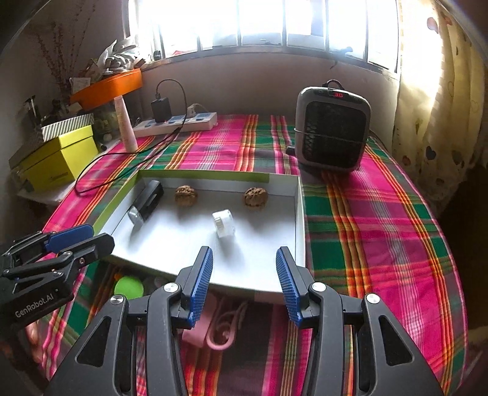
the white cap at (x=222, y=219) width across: 20 mm
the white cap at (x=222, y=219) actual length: 28 mm
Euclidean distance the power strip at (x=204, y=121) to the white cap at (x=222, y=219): 326 mm
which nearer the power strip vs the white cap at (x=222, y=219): the white cap
